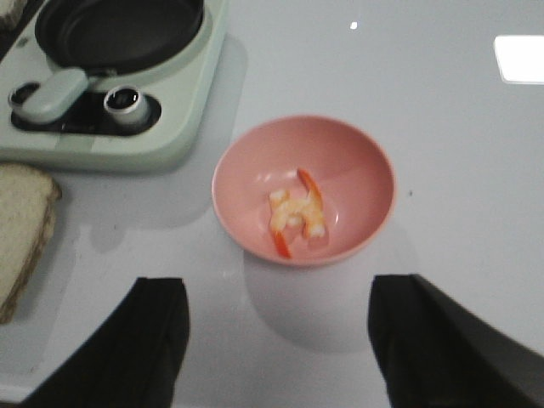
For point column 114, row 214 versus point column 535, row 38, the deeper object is point column 535, row 38.
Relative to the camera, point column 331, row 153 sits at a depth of 0.357 meters.
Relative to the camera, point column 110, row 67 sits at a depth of 0.372 meters.
